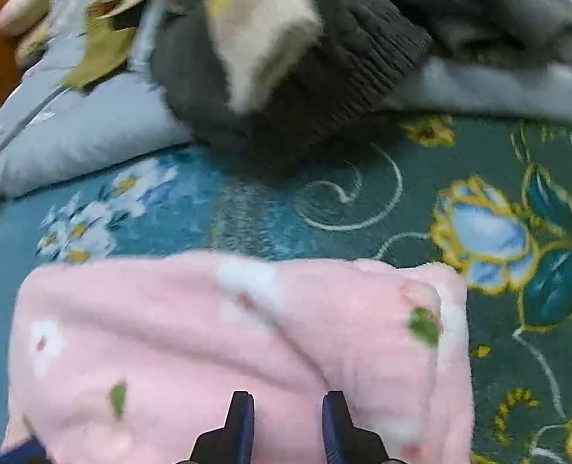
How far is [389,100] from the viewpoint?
0.262 m

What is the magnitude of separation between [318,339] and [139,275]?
0.085 m

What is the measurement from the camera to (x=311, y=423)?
0.358 feet

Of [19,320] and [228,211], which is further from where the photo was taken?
[228,211]

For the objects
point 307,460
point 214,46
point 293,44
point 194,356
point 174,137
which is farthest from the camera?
point 174,137

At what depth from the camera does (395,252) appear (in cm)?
21.5

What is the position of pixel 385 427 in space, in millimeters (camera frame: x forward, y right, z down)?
(103, 34, 63)

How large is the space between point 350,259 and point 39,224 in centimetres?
41.5

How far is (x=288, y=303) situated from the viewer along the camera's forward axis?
4.88 inches

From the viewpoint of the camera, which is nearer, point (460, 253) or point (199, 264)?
point (199, 264)

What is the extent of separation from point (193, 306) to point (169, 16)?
0.983 feet

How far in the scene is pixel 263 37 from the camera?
0.170 metres

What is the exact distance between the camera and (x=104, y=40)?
0.490m

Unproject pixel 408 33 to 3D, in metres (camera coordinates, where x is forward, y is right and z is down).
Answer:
(0.207, 0.079, -0.138)

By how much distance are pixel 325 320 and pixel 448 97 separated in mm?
219

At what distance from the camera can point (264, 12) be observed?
0.563 ft

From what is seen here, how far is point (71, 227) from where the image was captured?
14.36 inches

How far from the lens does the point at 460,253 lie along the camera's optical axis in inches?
7.88

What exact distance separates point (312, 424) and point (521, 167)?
0.225 metres

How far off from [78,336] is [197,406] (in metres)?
0.078

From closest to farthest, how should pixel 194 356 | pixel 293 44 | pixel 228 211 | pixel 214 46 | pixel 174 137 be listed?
pixel 194 356, pixel 293 44, pixel 214 46, pixel 228 211, pixel 174 137

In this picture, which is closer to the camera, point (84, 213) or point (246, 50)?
point (246, 50)

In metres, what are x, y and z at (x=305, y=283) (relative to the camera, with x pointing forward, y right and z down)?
(0.127, 0.007, 0.018)
